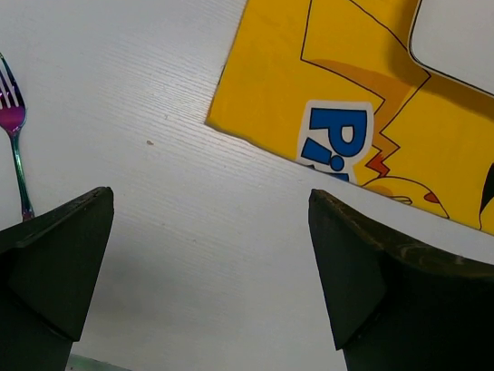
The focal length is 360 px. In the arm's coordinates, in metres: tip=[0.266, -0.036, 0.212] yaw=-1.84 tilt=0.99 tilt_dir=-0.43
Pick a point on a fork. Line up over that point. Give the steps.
Fork: pixel (5, 96)
Spot straight below the gripper: (170, 191)
Offset right in the picture ≈ -0.150 m
Offset up in the picture ≈ 0.085 m
Picture right, in the arm's axes = (cos(yaw), sin(yaw)) = (cos(-1.84), sin(-1.84)) = (-0.266, -0.964)
Picture up, in the arm's axes = (-sin(yaw), cos(yaw)) = (0.964, -0.266)
Move = offset right × picture right + offset up × picture up = -0.150 × (-0.266, -0.964) + 0.085 × (0.964, -0.266) = (0.122, 0.122) m
Target = tip + move = (0.266, -0.036) + (0.122, 0.122) = (0.388, 0.086) m
Length of the move = √(0.122² + 0.122²) = 0.173 m
Lined up to begin with (within 0.02 m)? 0.173 ≥ 0.02, so no
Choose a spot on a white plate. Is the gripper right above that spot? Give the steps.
White plate: pixel (465, 28)
Spot straight below the gripper: (170, 191)
Offset right in the picture ≈ 0.330 m
Offset up in the picture ≈ 0.184 m
Picture right, in the arm's axes = (cos(yaw), sin(yaw)) = (cos(-1.84), sin(-1.84)) = (-0.266, -0.964)
Picture up, in the arm's axes = (-sin(yaw), cos(yaw)) = (0.964, -0.266)
Move = offset right × picture right + offset up × picture up = 0.330 × (-0.266, -0.964) + 0.184 × (0.964, -0.266) = (0.090, -0.367) m
Target = tip + move = (0.266, -0.036) + (0.090, -0.367) = (0.356, -0.403) m
Length of the move = √(0.090² + (-0.367)²) = 0.378 m
Lined up (within 0.02 m)? 0.378 ≥ 0.02, so no
